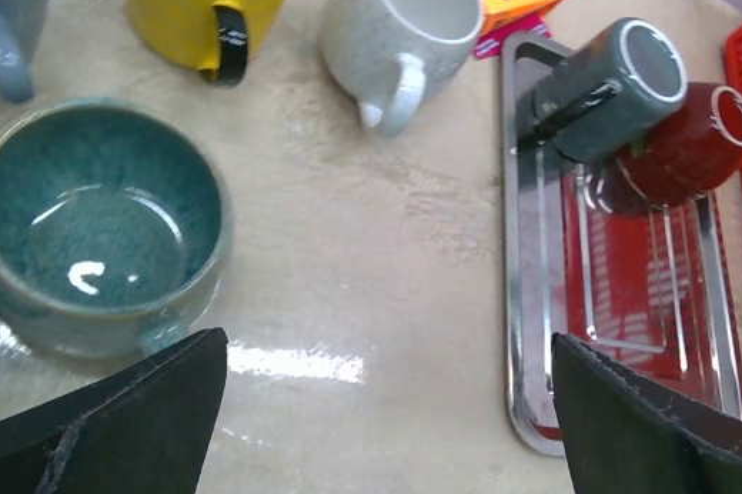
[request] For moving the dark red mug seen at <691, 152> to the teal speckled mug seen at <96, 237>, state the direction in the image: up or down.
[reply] down
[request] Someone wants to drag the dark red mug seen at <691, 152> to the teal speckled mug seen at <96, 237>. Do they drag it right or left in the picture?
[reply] left
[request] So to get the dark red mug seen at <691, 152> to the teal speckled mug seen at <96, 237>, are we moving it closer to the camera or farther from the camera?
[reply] closer
